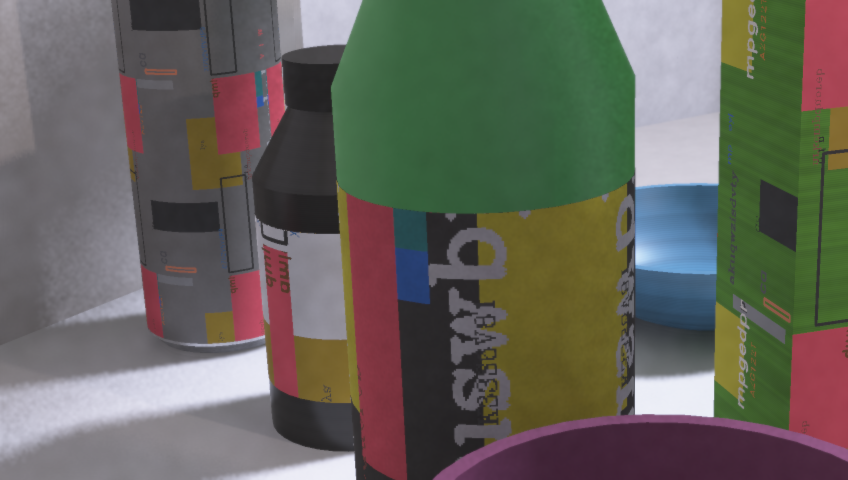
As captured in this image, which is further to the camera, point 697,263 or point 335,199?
point 697,263

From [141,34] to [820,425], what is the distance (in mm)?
234

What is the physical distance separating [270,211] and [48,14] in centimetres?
14.9

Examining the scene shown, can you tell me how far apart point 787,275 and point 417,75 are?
137 mm

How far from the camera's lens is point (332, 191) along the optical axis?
372 mm

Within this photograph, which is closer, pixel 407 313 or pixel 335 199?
pixel 407 313

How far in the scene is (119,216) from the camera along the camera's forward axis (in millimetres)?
521

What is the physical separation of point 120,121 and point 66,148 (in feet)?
0.087

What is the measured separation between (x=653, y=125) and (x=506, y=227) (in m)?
3.657

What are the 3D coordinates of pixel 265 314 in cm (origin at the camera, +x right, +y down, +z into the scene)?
(-4.5, 2.1, 40.0)

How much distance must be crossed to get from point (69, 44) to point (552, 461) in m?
0.325

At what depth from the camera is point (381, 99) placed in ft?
0.792

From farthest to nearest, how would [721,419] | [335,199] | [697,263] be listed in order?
[697,263] → [335,199] → [721,419]

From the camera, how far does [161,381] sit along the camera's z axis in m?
0.448

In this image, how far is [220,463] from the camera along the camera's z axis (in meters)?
0.391

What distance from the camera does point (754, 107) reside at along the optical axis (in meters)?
0.342

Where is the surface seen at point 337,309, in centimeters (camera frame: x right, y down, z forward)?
(-2.4, 1.9, 38.1)

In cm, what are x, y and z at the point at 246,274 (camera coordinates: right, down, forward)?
(-5.8, 1.1, 46.0)

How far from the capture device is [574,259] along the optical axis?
24.7cm

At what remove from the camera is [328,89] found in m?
0.374

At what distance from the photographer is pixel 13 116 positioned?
47.5 centimetres

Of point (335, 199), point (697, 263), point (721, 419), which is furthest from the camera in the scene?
point (697, 263)

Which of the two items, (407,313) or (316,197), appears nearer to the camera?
(407,313)
